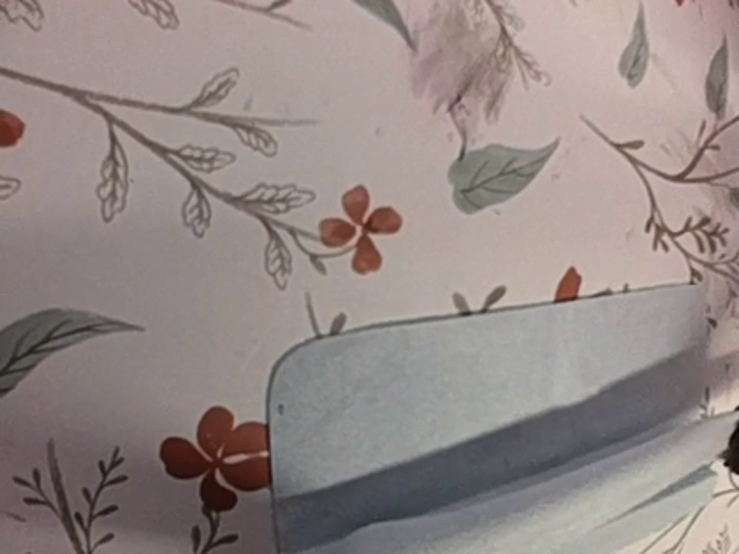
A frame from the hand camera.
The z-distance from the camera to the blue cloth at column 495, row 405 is 0.12 m.
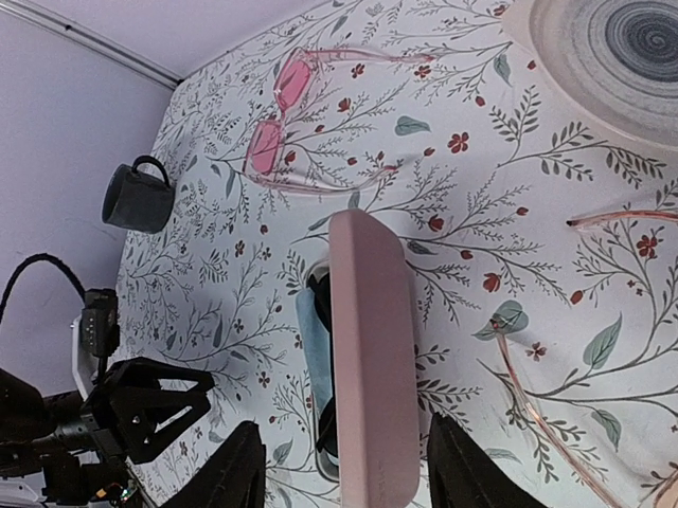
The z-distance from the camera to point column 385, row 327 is 0.18 m.
